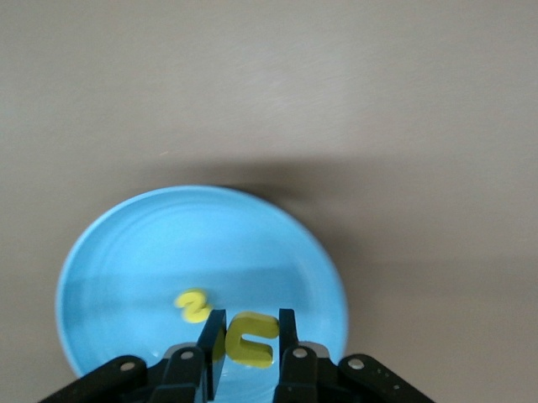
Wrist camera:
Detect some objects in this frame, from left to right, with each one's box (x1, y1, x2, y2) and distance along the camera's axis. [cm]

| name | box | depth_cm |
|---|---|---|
| blue plate | [56, 186, 347, 403] | 23.4 |
| yellow foam number | [174, 289, 213, 323] | 23.2 |
| yellow foam number | [225, 311, 279, 369] | 14.4 |

